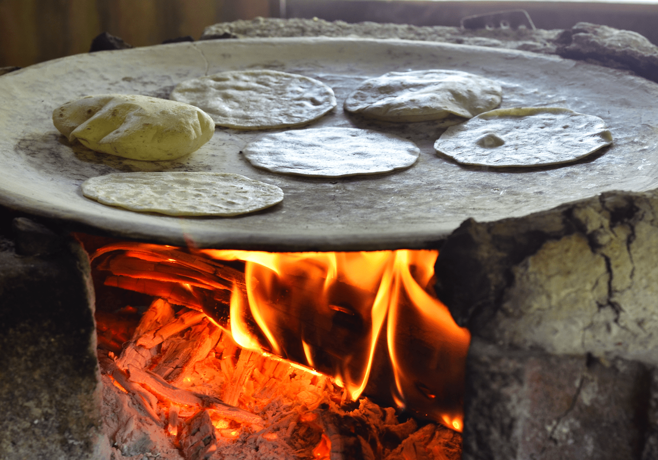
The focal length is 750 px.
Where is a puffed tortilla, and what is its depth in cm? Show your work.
Location: (182, 193)
Endpoints: (82, 187), (283, 197)
Span in the image = √((283 - 82)² + (197 - 187)²) = 201 px
Physical span ≈ 15.0 cm
Depth = focal length × physical span / span in the image = 750 × 15.0 / 201 = 56.0 cm
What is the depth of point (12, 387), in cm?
48.4
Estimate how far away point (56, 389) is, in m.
0.49
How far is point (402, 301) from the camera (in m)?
0.55
